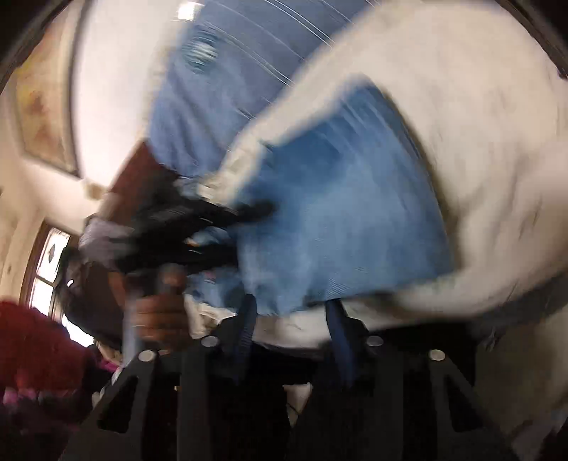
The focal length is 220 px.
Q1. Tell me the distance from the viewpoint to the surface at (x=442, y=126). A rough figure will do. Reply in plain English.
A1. Close to 109 millimeters.

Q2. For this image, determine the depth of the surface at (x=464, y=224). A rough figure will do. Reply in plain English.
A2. I'd say 89 millimeters.

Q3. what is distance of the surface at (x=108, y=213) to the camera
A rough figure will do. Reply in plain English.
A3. Roughly 696 millimeters.

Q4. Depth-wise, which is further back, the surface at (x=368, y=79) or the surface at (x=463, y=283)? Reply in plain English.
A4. The surface at (x=368, y=79) is the more distant one.

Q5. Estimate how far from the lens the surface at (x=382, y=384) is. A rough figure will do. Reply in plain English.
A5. Estimated at 57 millimeters.

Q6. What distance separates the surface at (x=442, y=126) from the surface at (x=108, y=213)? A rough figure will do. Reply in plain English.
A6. My estimate is 1039 millimeters.

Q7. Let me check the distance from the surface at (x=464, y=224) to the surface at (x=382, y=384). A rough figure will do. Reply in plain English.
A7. Straight line: 91 millimeters.

